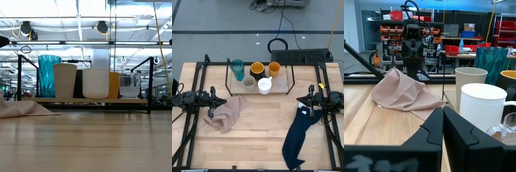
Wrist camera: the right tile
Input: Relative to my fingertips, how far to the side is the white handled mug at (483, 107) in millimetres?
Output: right 88 millimetres
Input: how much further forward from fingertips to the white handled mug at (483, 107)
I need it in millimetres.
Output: approx. 141 millimetres
